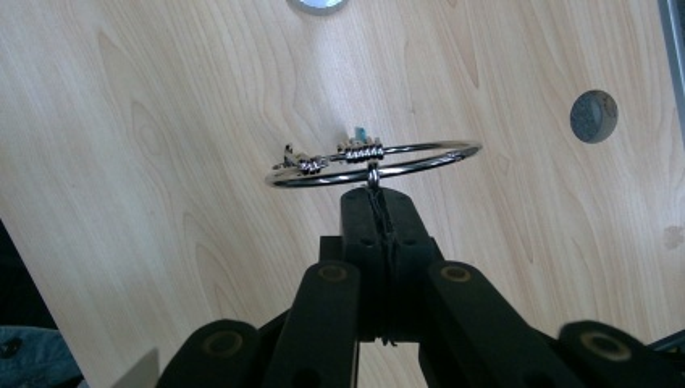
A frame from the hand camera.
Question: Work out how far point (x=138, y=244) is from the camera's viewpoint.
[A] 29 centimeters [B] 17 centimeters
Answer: A

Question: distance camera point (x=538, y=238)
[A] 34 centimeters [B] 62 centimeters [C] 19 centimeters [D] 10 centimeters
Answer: A

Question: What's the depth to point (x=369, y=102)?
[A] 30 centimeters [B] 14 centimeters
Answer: A

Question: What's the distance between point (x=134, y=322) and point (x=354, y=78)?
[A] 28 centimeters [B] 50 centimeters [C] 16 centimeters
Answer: A

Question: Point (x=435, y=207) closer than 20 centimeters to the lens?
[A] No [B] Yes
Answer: A

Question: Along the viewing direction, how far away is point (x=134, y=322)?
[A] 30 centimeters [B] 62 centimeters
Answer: A

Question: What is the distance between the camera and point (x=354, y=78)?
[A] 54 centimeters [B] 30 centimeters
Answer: B

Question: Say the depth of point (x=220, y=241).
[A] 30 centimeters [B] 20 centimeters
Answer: A

